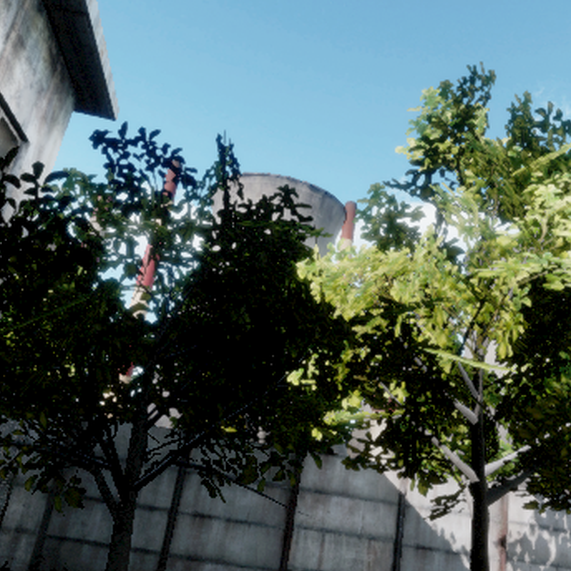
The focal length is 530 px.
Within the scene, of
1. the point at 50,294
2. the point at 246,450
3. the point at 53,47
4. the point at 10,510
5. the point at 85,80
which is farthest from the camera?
the point at 10,510

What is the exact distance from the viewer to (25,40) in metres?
8.32

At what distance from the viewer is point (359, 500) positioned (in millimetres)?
14123

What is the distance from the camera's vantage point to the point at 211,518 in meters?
13.4

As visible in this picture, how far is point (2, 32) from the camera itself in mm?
7586

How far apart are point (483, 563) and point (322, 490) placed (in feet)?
23.8

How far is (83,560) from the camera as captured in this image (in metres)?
12.9

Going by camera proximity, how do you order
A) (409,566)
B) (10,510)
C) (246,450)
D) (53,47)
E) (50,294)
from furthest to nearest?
1. (409,566)
2. (10,510)
3. (53,47)
4. (50,294)
5. (246,450)

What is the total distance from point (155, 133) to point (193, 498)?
377 inches

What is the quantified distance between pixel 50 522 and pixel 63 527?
1.09 feet

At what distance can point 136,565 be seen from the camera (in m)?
13.0

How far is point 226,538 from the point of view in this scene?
1338cm

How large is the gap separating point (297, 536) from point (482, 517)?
7440 mm

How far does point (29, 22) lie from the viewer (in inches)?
327

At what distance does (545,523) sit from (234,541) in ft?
27.7

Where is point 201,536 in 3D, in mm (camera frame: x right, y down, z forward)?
(-2025, 6112, 13312)

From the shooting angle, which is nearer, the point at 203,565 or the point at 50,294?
the point at 50,294

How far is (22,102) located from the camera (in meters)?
8.68

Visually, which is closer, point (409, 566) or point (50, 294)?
point (50, 294)

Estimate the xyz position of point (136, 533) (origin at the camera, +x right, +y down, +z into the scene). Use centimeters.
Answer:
(-355, 594, 1313)

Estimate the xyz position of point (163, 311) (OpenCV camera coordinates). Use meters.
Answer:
(-1.56, 0.31, 6.90)

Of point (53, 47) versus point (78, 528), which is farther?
point (78, 528)

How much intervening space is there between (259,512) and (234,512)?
62 centimetres
